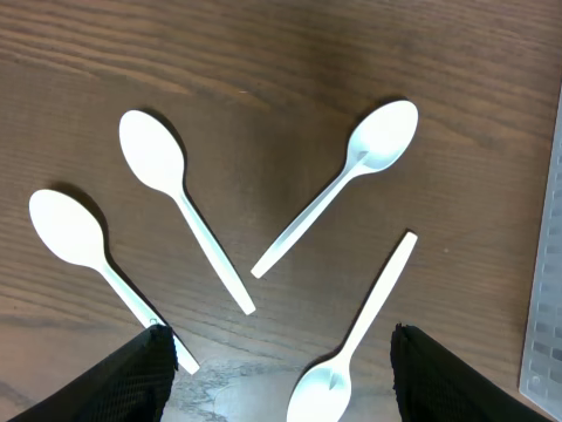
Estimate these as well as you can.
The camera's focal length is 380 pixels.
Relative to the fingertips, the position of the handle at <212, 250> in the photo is higher.
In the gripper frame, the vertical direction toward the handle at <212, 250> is down.
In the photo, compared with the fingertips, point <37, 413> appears lower.
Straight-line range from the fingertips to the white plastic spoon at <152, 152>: 21.5cm.
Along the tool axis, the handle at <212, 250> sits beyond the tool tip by 16.5cm.
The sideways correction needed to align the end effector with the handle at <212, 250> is 4.8cm to the left.
